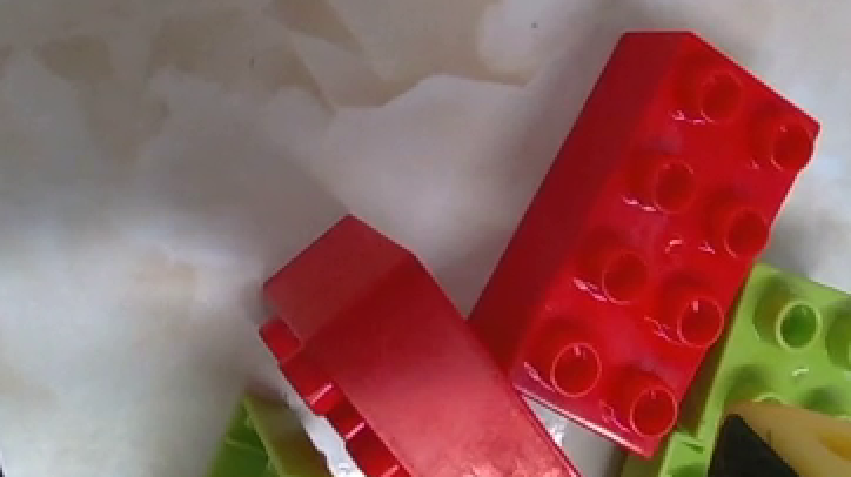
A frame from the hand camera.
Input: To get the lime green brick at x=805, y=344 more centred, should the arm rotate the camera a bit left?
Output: no
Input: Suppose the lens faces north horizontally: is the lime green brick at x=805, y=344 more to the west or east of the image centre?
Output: east
